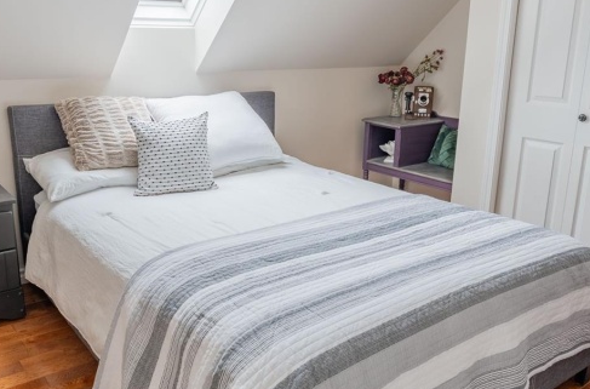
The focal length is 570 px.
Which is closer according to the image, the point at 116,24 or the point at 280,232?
the point at 280,232

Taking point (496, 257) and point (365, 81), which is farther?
point (365, 81)

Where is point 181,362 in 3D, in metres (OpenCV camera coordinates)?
(-0.30, 0.44, 1.49)

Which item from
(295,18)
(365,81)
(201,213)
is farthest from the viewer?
(365,81)

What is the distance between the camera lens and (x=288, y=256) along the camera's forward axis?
185cm

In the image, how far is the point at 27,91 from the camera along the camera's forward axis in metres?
2.78

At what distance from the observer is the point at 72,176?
253 cm

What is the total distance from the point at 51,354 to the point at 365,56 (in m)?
2.74

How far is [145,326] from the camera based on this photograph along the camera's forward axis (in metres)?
1.63

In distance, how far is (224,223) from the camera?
2.17m

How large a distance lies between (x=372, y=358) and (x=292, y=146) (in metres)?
2.56

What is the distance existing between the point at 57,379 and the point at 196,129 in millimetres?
1245

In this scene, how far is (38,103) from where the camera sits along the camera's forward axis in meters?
2.81

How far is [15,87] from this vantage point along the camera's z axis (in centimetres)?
274

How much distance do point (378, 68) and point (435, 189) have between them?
3.20 ft

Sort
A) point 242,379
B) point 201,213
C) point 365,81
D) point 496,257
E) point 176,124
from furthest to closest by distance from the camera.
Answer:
1. point 365,81
2. point 176,124
3. point 201,213
4. point 496,257
5. point 242,379

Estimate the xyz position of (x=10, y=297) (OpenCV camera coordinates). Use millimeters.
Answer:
(-1294, 467, 2544)

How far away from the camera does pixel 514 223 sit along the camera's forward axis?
2224mm

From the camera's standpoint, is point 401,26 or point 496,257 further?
point 401,26

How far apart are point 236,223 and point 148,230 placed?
0.33 metres

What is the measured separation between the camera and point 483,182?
126 inches

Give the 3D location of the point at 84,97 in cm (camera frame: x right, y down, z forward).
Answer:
(-108, -50, 286)

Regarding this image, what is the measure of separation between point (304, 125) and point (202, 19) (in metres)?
1.06
